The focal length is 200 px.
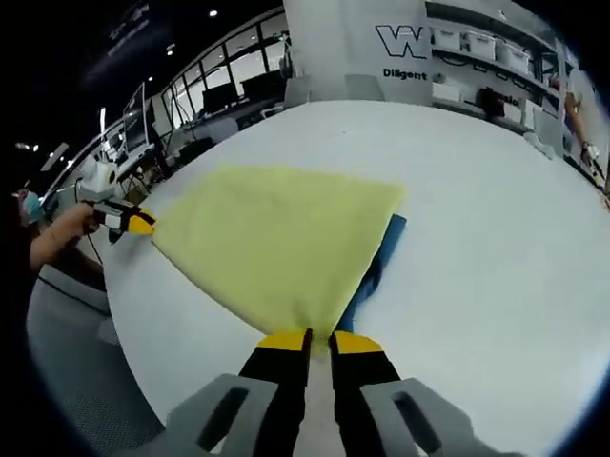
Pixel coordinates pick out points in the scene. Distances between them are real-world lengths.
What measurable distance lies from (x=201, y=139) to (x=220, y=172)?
237.6 cm

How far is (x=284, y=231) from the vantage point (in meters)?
0.211

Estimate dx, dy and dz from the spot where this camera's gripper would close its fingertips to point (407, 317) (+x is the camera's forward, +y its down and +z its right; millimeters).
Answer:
(6, 4, 58)

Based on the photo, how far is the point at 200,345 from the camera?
13.9 cm

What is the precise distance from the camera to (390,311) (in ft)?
0.460

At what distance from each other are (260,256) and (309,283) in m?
0.064

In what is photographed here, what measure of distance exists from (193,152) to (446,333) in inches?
110.87

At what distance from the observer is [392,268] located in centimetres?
16.7

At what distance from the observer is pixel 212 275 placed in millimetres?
189

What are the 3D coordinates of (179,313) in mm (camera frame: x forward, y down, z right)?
(164, 78, -142)

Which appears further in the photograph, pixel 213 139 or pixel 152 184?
pixel 152 184

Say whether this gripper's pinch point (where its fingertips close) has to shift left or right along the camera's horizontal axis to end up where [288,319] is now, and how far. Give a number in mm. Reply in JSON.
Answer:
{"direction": "left", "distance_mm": 32}

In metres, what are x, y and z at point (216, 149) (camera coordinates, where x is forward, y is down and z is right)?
(0.581, -0.309, -0.341)

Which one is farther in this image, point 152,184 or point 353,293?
point 152,184

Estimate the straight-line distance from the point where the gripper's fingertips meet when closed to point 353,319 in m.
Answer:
0.021

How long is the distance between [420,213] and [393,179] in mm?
79

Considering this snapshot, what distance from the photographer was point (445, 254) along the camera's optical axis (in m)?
0.164

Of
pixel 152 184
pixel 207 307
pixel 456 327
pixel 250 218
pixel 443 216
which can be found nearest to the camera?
pixel 456 327

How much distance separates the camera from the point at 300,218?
0.221 m

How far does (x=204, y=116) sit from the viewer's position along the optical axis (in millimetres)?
2043

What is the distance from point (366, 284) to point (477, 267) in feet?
0.380

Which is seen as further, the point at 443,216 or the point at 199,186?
the point at 199,186

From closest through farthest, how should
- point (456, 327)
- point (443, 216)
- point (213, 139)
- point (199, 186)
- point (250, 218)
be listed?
point (456, 327), point (443, 216), point (250, 218), point (199, 186), point (213, 139)

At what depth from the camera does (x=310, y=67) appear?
1787 millimetres

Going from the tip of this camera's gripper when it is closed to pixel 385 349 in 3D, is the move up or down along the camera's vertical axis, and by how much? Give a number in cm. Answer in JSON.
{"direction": "down", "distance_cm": 2.3}

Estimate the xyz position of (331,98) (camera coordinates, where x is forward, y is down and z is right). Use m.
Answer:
(2.072, -1.761, 0.188)

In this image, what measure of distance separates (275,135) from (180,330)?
537mm
